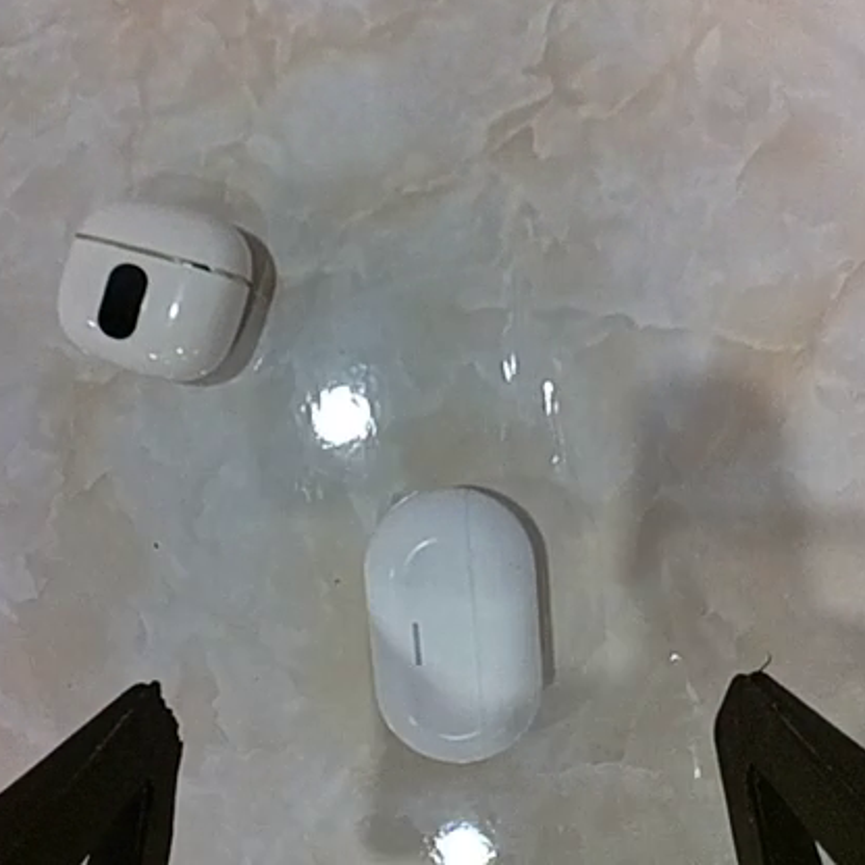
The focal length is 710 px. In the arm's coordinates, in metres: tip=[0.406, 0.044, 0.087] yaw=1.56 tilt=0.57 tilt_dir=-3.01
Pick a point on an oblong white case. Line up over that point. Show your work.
Oblong white case: at (454, 626)
Spot straight below the gripper: (469, 634)
Gap right in the image: about -0.004 m
Gap up in the image: about 0.002 m
Image right, in the arm's axes = (cos(yaw), sin(yaw)) = (cos(1.56), sin(1.56)) = (0.011, 1.000)
Image up, in the arm's axes = (-sin(yaw), cos(yaw)) = (-1.000, 0.011)
Move = gap right * image right + gap up * image up = -0.004 * (0.011, 1.000) + 0.002 * (-1.000, 0.011) = (-0.002, -0.004) m
Target = tip + move = (0.406, 0.044) + (-0.002, -0.004) = (0.404, 0.040) m
Distance to move = sqrt((-0.002)^2 + (-0.004)^2) = 0.004 m
Lined up before moving (within 0.02 m)? 0.004 < 0.02, so yes
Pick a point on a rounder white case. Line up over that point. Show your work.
Rounder white case: at (161, 290)
Spot straight below the gripper: (469, 634)
Gap right in the image: about -0.074 m
Gap up in the image: about 0.080 m
Image right, in the arm's axes = (cos(yaw), sin(yaw)) = (cos(1.56), sin(1.56)) = (0.011, 1.000)
Image up, in the arm's axes = (-sin(yaw), cos(yaw)) = (-1.000, 0.011)
Move = gap right * image right + gap up * image up = -0.074 * (0.011, 1.000) + 0.080 * (-1.000, 0.011) = (-0.081, -0.073) m
Target = tip + move = (0.406, 0.044) + (-0.081, -0.073) = (0.325, -0.029) m
Distance to move = sqrt((-0.081)^2 + (-0.073)^2) = 0.109 m
Lined up before moving (within 0.02 m)? 0.109 >= 0.02, so no
